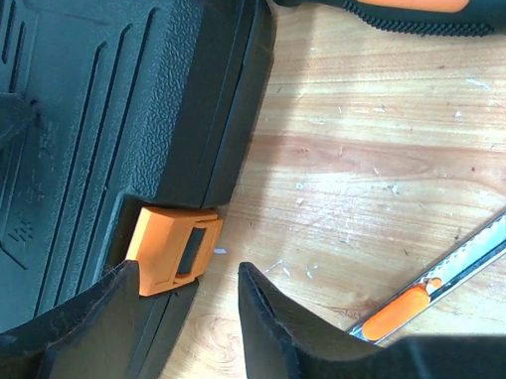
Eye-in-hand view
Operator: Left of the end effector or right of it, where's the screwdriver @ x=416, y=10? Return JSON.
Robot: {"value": "right"}
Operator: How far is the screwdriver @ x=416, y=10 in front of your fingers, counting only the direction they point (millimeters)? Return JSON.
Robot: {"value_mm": 53}
